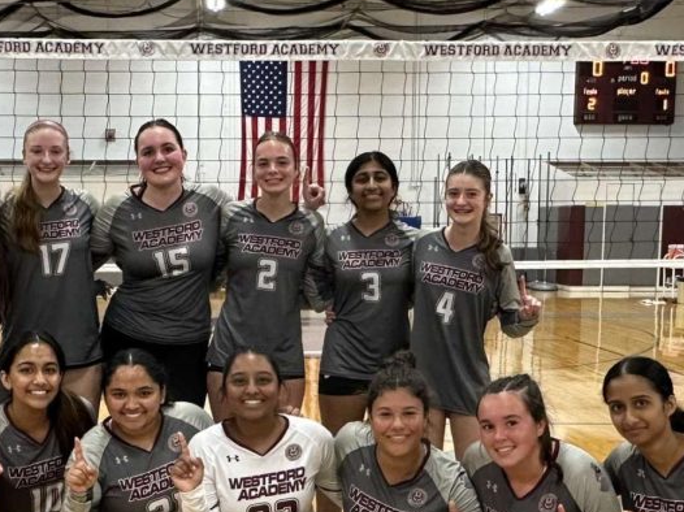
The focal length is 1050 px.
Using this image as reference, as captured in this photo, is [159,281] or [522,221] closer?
[159,281]

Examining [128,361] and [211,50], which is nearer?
[128,361]

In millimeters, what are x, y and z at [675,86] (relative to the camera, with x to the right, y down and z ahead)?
(6054, -3036, 20311)

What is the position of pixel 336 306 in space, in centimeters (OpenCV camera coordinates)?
(-2, 19, 381)

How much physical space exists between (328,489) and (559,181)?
17.4m

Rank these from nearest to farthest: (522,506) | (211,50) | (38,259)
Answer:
(522,506)
(38,259)
(211,50)

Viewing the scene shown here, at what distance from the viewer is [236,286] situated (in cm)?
370

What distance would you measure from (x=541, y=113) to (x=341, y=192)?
155 inches

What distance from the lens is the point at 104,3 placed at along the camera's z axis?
18.8m

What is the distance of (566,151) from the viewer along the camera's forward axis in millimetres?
20283

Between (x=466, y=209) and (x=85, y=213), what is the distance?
1.31m

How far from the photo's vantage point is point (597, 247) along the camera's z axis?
65.2 ft

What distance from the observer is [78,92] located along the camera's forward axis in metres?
18.1

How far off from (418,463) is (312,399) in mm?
5303

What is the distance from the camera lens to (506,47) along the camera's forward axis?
6.50m

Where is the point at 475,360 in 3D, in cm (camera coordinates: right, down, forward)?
(46, 37, 370)

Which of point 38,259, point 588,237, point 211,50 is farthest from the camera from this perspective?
point 588,237

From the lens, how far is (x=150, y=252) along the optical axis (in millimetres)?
3624

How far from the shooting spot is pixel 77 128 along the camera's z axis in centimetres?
1849

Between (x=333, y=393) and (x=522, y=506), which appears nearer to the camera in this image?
(x=522, y=506)

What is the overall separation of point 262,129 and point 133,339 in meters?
10.2

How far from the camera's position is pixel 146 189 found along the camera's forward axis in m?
3.69

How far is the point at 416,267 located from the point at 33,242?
1.32 metres
